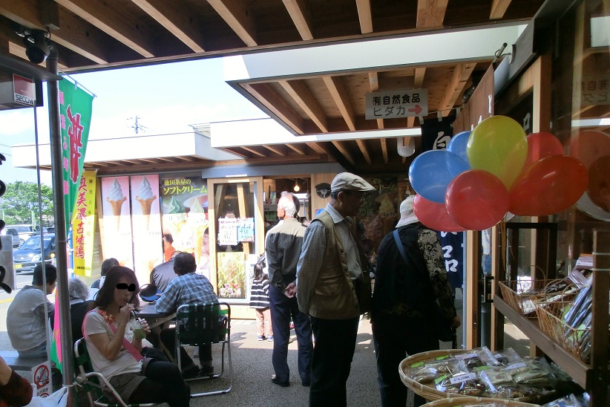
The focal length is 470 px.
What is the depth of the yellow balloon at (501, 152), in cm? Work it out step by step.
Edges: (510, 117), (482, 170)
Actual size ≈ 23.6 cm
Size in pixels = sqrt((510 - 482)^2 + (170 - 117)^2) = 60 px
Distance = focal length * actual size / size in pixels = 470 * 23.6 / 60 = 184.9 cm
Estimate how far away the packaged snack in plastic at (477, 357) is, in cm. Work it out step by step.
Edges: (457, 365), (495, 357)
Actual size ≈ 18.1 cm
Size in pixels = sqrt((495 - 457)^2 + (365 - 357)^2) = 39 px
Distance = focal length * actual size / size in pixels = 470 * 18.1 / 39 = 218.1 cm
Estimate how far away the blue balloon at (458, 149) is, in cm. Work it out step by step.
Edges: (469, 130), (467, 167)
Actual size ≈ 18.6 cm
Size in pixels = sqrt((469 - 467)^2 + (167 - 130)^2) = 37 px
Distance = focal length * actual size / size in pixels = 470 * 18.6 / 37 = 236.3 cm
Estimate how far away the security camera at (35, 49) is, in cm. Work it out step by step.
Edges: (36, 29), (36, 64)
Actual size ≈ 20.3 cm
Size in pixels = 64 - 29 = 35 px
Distance = focal length * actual size / size in pixels = 470 * 20.3 / 35 = 272.6 cm
